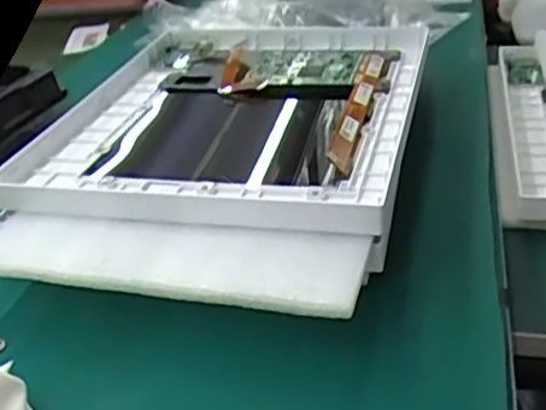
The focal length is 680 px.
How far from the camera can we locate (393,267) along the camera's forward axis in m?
0.401

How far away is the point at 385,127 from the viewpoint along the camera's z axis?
1.560 ft

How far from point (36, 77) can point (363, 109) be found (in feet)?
0.997

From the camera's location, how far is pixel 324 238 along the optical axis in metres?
0.370

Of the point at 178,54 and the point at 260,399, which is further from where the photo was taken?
the point at 178,54

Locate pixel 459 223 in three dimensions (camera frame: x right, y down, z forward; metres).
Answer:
(0.122, 0.012, 0.442)

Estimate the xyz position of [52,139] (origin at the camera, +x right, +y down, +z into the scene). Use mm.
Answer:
(-160, -48, 493)

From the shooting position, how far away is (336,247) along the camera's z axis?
36.2 centimetres

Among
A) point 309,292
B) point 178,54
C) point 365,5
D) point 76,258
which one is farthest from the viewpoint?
point 365,5

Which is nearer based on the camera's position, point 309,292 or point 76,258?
point 309,292

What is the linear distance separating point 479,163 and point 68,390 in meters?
0.345

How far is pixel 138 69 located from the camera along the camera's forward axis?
2.008 feet

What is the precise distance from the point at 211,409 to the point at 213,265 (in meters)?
0.073

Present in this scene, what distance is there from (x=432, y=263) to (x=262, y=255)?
0.369 feet

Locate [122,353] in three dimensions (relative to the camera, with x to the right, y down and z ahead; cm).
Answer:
(-7.7, 7.6, 34.7)

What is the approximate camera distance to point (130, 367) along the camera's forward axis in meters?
0.343

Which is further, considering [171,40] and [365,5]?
[365,5]

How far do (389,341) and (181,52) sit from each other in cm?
39.8

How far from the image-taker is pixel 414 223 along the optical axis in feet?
1.455

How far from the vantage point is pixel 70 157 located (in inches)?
19.10

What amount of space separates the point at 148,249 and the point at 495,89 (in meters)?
0.423

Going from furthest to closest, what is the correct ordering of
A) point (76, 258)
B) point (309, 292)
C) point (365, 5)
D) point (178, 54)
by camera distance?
point (365, 5) → point (178, 54) → point (76, 258) → point (309, 292)

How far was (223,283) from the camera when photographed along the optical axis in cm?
34.6
